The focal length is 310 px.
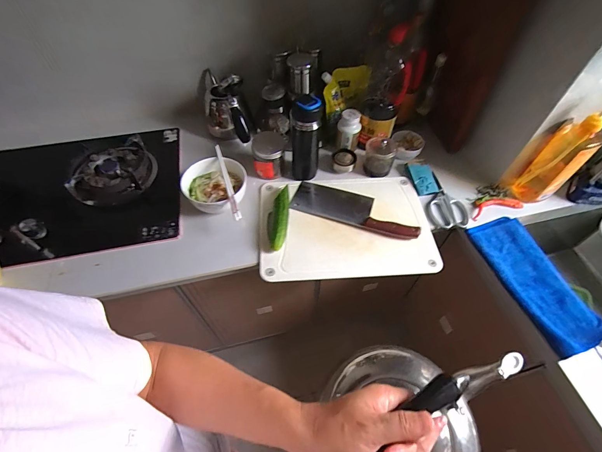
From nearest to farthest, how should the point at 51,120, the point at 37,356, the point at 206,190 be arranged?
the point at 37,356
the point at 206,190
the point at 51,120

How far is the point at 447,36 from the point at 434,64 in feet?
0.26

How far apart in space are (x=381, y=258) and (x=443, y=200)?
0.842ft

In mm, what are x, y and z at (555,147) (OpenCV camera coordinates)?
(591, -183, 716)

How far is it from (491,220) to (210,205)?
2.226 feet

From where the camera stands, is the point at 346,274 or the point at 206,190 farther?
the point at 206,190

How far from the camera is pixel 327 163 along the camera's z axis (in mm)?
892

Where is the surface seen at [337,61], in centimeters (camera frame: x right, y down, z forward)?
(10.9, -49.5, 92.6)

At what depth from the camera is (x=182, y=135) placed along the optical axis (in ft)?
3.00

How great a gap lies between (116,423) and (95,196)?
0.64 m

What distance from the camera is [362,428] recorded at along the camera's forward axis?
264mm

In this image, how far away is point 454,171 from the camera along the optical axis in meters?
0.91

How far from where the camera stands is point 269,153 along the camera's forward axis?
0.76m

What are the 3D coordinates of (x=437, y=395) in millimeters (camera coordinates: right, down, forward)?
(126, 157, 285)

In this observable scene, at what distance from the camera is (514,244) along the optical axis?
70.4 centimetres

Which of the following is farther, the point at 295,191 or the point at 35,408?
the point at 295,191

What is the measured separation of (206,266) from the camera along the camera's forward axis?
0.68 m

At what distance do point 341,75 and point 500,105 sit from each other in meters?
0.42

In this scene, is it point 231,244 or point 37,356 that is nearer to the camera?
point 37,356

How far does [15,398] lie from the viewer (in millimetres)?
194

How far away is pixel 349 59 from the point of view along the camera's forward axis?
94.3 cm

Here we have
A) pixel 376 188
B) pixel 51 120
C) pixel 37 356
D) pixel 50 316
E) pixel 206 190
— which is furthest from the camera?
pixel 51 120

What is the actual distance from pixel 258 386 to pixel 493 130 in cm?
86.3
